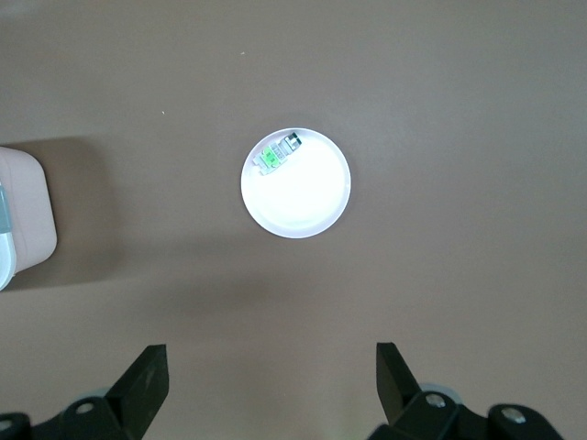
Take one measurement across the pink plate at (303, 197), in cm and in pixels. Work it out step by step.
Real size ≈ 18.5 cm
Opposite edges: (240, 183), (350, 183)
Size in the image = 350 − 240 = 110 px
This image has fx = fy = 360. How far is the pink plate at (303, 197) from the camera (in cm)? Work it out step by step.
Depth = focal length × real size / size in the image = 360 × 18.5 / 110 = 60.5 cm
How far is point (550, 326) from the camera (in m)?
0.636
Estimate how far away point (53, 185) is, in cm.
61.8
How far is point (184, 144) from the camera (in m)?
0.606
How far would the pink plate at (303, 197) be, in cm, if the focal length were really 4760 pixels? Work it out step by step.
Depth = focal length × real size / size in the image = 4760 × 18.5 / 110 = 800.5 cm
